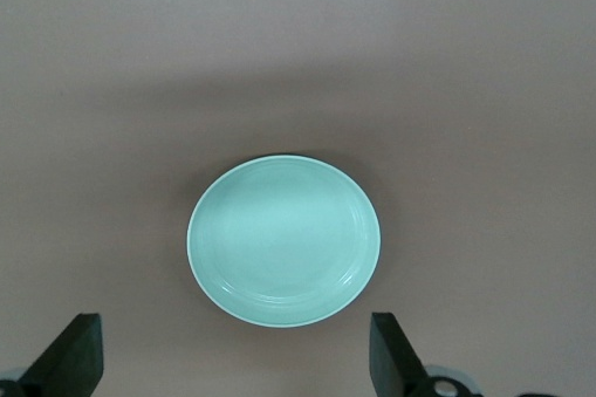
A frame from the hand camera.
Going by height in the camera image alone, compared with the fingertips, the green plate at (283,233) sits higher.
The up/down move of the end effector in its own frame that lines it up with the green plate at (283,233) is 53 mm down.
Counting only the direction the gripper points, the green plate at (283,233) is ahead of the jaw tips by 315 mm.
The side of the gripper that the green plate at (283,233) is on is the right.
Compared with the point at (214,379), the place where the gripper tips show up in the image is higher.
